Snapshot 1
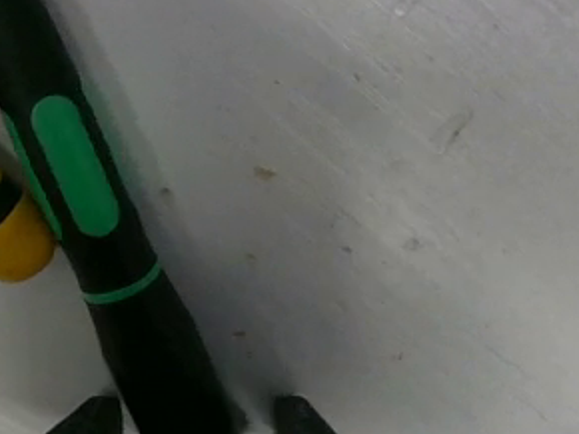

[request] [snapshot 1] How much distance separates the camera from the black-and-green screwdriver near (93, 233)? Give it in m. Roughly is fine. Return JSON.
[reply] {"estimate_m": 0.11}
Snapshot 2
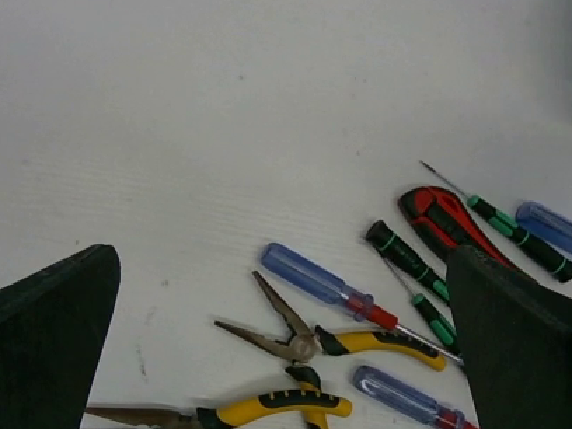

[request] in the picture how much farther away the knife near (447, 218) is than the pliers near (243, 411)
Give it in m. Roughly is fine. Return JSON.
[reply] {"estimate_m": 0.06}
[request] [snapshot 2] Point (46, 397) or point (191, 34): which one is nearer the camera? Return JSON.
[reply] {"estimate": "point (46, 397)"}
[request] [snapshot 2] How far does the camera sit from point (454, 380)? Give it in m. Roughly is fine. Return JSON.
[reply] {"estimate_m": 0.39}
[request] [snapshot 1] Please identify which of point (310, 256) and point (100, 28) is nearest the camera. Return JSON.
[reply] {"estimate": "point (100, 28)"}
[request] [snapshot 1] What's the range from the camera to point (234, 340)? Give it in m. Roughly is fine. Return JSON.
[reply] {"estimate_m": 0.14}
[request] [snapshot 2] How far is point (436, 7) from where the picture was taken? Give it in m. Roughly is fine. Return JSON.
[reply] {"estimate_m": 0.43}
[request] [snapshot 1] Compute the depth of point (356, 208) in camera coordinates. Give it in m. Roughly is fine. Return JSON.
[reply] {"estimate_m": 0.13}
